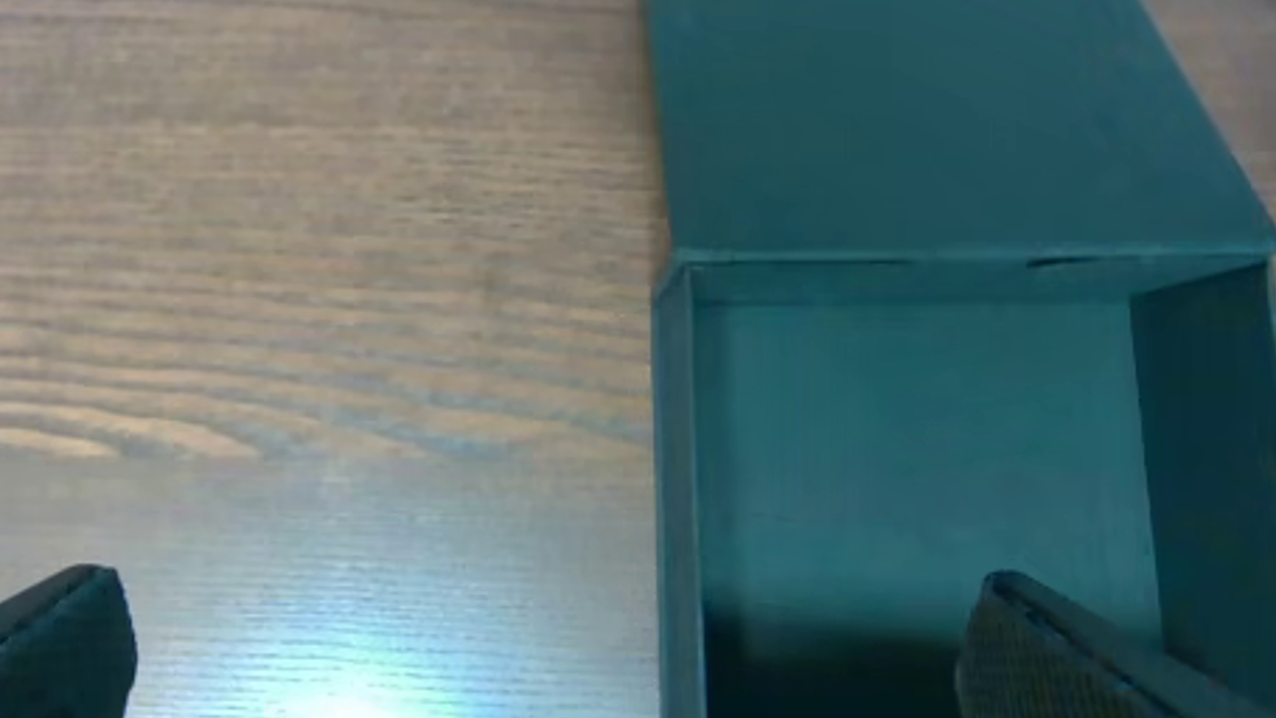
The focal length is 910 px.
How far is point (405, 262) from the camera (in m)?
0.387
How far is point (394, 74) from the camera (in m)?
0.399
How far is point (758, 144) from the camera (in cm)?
32.9
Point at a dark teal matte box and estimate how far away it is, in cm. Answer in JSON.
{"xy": [971, 366], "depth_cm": 37.1}
